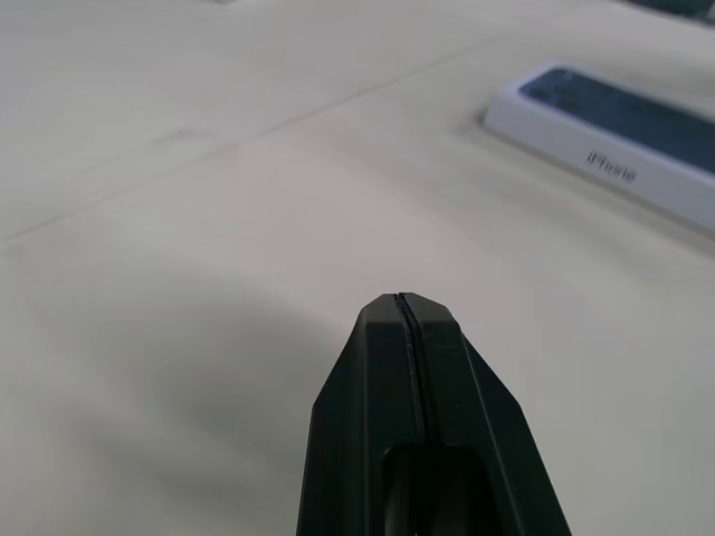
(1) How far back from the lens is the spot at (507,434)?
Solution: 6.0 cm
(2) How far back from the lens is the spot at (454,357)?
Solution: 6.7 cm
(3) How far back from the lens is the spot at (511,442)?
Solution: 6.0 cm
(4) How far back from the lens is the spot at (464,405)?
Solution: 6.1 cm
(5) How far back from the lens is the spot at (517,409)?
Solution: 6.4 cm
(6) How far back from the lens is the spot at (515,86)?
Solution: 28.2 cm
